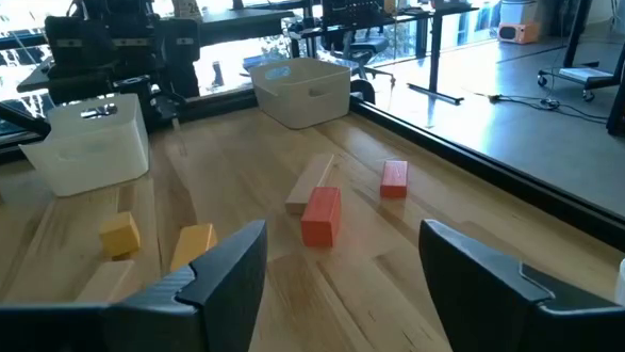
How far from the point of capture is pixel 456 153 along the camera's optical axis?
1.473 ft

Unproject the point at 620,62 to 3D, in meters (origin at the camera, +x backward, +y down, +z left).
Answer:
(-2.935, -0.980, -2.658)

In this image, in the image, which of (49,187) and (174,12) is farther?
(174,12)

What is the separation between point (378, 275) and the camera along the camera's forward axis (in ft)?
0.98

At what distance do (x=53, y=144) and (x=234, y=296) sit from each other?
47.0 cm

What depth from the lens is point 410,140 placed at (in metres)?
0.53

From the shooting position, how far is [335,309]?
10.66 inches

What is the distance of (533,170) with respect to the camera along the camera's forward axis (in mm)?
2063

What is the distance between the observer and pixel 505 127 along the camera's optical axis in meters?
2.66

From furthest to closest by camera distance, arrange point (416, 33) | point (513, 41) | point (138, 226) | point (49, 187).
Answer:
point (513, 41) → point (416, 33) → point (49, 187) → point (138, 226)

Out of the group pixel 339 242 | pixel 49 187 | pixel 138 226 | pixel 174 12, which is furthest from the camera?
pixel 174 12

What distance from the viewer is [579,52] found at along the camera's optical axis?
3.78m

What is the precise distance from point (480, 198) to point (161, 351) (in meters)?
0.39

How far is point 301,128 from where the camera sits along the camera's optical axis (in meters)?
0.61

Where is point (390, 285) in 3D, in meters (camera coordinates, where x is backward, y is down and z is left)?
(-0.287, 0.091, -0.065)

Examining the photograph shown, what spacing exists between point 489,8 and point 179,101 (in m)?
5.38

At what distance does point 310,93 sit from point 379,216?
288 millimetres

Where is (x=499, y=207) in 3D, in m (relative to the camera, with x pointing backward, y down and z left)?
(-0.364, 0.033, -0.199)

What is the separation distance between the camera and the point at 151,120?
66.7cm

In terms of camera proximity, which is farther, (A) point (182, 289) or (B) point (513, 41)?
(B) point (513, 41)

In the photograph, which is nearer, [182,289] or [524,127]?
[182,289]

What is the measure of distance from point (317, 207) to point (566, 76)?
3885 mm

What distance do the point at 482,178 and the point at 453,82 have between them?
12.112 feet
